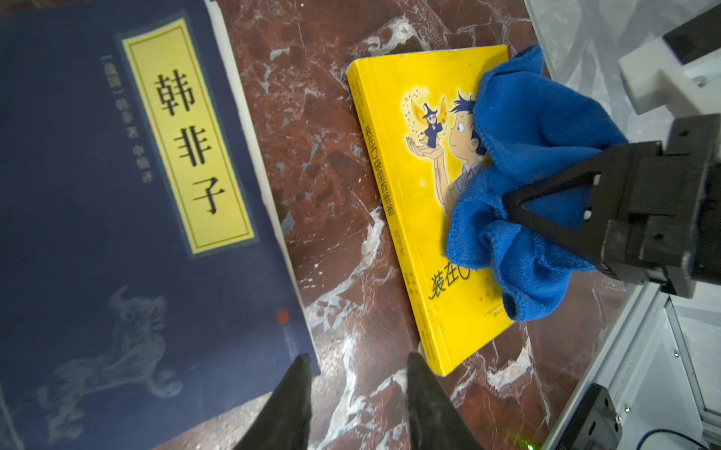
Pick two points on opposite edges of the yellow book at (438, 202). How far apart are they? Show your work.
Real size ≈ 22.5 cm
Edges: (426, 52), (452, 369)
Size in the image = sqrt((452 - 426)^2 + (369 - 52)^2) = 318 px
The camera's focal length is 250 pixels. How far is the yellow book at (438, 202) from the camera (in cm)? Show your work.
Depth = focal length * real size / size in the image = 250 * 22.5 / 318 = 17.7 cm
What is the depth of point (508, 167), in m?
0.20
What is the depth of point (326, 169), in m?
0.17
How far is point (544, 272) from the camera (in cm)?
18.6
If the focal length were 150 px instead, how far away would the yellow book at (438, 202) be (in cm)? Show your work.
Depth = focal length * real size / size in the image = 150 * 22.5 / 318 = 10.6 cm
